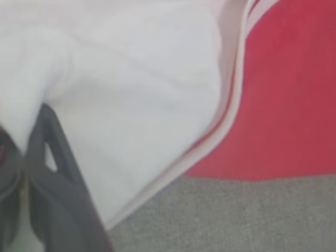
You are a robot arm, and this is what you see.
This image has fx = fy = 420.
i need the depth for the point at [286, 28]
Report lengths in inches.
Somewhere near 7.9 inches.

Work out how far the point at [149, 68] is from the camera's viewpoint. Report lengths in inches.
It's 5.3 inches away.

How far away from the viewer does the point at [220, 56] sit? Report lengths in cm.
That's 15.5 centimeters.

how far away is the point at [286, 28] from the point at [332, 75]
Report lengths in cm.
I get 3.4 centimeters.

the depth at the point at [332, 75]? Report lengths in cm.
Estimated at 21.6 centimeters.

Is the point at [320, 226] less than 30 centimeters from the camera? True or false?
true

